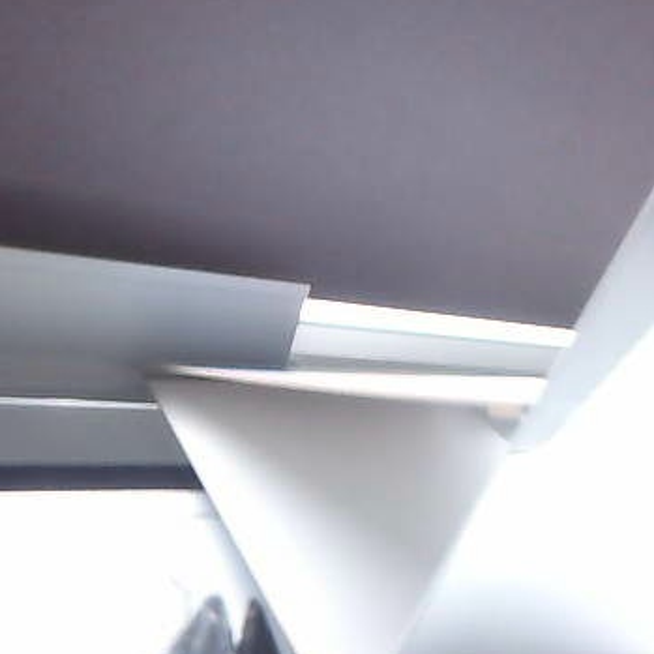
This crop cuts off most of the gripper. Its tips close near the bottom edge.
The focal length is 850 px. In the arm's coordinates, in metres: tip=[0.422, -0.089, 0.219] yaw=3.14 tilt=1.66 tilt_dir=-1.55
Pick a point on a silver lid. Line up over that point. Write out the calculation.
Silver lid: at (636, 310)
Spot straight below the gripper: below the picture
Gap right in the picture: about 0.087 m
Gap up in the picture: about 0.116 m
Picture right, in the arm's axes = (cos(yaw), sin(yaw)) = (cos(3.14), sin(3.14)) = (-1.000, 0.002)
Picture up, in the arm's axes = (-sin(yaw), cos(yaw)) = (-0.002, -1.000)
Move = gap right * picture right + gap up * picture up = 0.087 * (-1.000, 0.002) + 0.116 * (-0.002, -1.000) = (-0.087, -0.116) m
Goal = tip + move = (0.422, -0.089) + (-0.087, -0.116) = (0.335, -0.205) m
Distance to move = sqrt((-0.087)^2 + (-0.116)^2) = 0.145 m
Already lined up (within 0.02 m)? 0.145 >= 0.02, so no
